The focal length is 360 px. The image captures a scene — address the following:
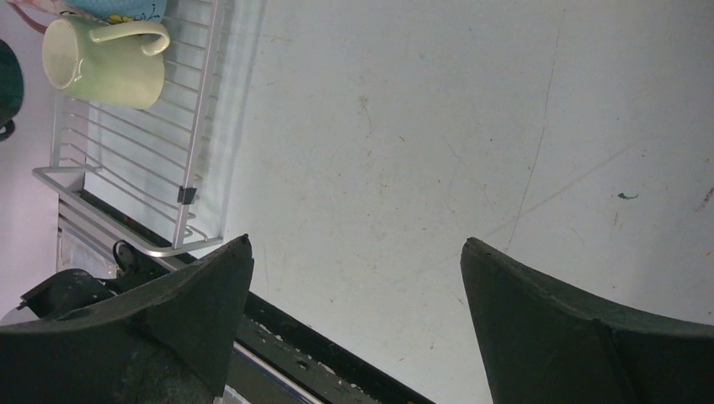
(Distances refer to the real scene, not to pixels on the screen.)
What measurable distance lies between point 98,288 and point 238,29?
0.368m

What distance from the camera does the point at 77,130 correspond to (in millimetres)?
601

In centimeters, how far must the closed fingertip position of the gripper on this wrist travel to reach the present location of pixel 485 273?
5.2

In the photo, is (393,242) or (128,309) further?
(393,242)

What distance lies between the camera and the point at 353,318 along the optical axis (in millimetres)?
401

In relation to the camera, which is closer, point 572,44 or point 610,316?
point 610,316

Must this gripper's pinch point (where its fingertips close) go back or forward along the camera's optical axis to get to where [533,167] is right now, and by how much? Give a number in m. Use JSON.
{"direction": "forward", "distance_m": 0.149}

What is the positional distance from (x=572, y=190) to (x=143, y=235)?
58.7 cm

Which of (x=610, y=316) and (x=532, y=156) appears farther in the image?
(x=532, y=156)

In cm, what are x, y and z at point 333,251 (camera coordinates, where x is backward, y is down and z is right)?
(-40.3, 5.4, -3.0)

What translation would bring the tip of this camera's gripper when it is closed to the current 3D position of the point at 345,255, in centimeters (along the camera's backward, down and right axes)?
(-24.6, 4.1, -1.4)

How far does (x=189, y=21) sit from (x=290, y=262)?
33.4 cm

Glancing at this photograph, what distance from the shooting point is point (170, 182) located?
51.6 cm

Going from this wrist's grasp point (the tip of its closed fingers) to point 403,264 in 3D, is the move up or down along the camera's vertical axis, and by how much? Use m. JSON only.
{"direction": "down", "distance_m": 0.045}

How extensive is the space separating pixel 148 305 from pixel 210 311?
1.11 inches

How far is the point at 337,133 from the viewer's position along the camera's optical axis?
0.381 m

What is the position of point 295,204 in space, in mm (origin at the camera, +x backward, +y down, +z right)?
(-419, 2, -75)

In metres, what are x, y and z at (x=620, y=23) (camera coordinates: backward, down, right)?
(-0.260, -0.129, 0.189)

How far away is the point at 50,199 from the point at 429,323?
724 millimetres

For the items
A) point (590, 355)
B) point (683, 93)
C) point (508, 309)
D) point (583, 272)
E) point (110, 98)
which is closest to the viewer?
point (590, 355)

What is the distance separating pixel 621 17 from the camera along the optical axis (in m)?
0.259

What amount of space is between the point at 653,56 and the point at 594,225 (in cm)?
12.7

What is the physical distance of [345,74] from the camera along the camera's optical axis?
1.211 feet

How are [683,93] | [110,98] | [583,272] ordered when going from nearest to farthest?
[683,93] → [583,272] → [110,98]

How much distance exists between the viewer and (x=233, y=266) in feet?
0.410

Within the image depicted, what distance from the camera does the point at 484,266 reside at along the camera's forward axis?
122 millimetres

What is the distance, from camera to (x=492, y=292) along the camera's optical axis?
0.374 feet
